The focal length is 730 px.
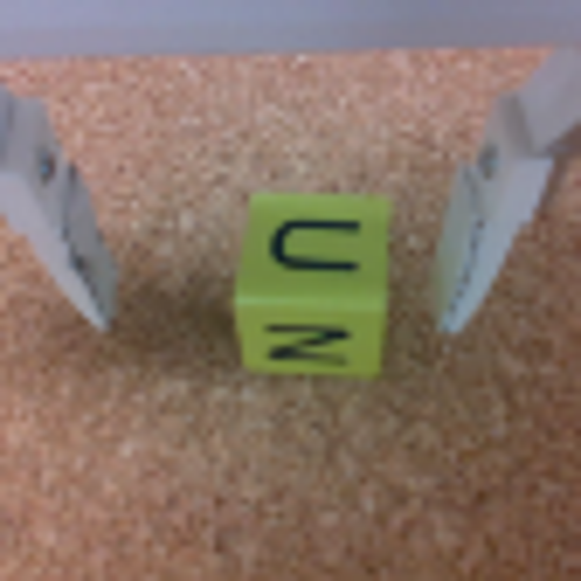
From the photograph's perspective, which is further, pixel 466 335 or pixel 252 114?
pixel 252 114

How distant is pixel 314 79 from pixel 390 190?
0.06 meters

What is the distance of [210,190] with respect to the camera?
230 mm

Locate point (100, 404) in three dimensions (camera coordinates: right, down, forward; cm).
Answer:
(-5.1, 2.9, 18.9)

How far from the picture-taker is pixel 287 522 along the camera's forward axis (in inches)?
6.74

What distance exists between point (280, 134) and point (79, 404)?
11.0 cm

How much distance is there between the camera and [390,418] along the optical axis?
0.18 meters

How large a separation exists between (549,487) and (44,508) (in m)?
0.12

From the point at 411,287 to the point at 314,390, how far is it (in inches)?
1.68

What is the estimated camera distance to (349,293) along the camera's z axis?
165 mm

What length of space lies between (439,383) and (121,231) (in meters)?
0.10

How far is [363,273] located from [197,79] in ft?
0.41

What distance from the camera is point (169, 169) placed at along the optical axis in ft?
0.77

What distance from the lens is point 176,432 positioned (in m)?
0.18

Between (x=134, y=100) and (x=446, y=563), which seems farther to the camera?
(x=134, y=100)

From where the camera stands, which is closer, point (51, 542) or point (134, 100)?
point (51, 542)

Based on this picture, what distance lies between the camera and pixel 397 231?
21.9cm

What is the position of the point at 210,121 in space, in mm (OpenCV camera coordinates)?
(-29, -58, 247)

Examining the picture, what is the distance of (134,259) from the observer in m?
0.21

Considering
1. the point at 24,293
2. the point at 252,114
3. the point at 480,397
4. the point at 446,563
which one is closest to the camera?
the point at 446,563

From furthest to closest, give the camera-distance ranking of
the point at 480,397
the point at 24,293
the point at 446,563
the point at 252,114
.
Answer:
the point at 252,114
the point at 24,293
the point at 480,397
the point at 446,563

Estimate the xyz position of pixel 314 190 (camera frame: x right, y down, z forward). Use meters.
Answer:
(0.005, -0.032, 0.228)

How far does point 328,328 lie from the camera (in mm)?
172
